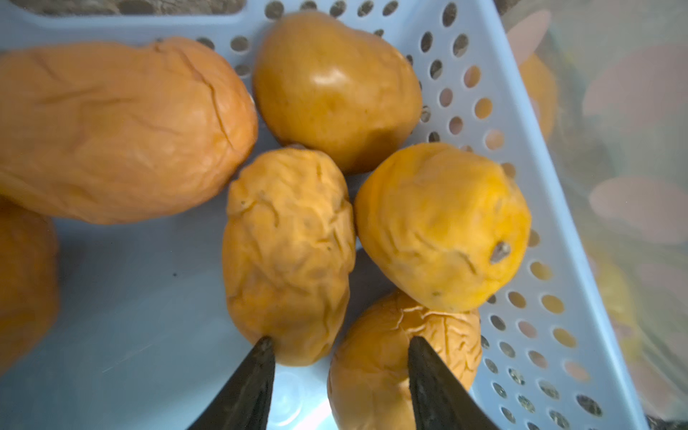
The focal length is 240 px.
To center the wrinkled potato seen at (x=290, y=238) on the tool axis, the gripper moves 18 mm to the left and 41 mm up.
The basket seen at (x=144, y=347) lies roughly 90 mm from the fingertips.
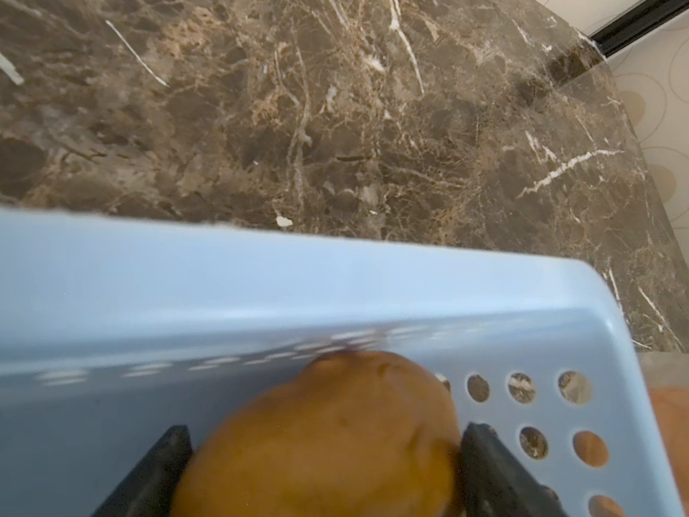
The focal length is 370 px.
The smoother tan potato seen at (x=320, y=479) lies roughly 31 mm from the fingertips.
